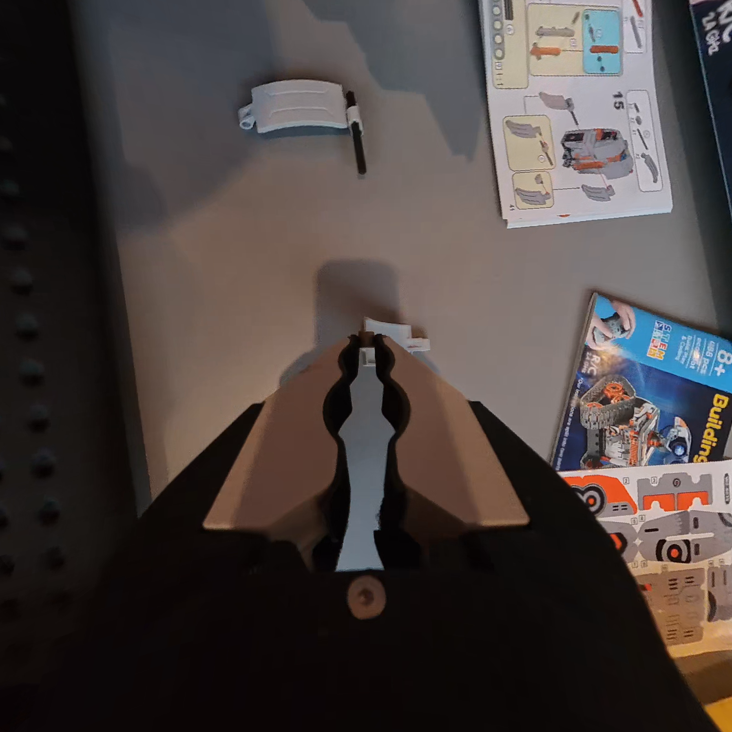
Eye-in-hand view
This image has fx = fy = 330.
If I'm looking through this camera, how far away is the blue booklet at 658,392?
Roughly 0.219m from the viewpoint.

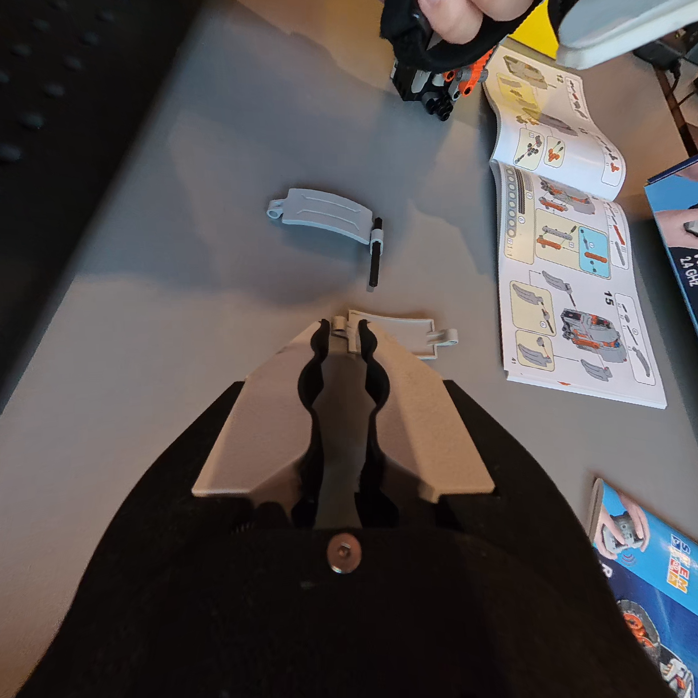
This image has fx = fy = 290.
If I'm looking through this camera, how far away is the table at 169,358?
Roughly 0.137m from the viewpoint.

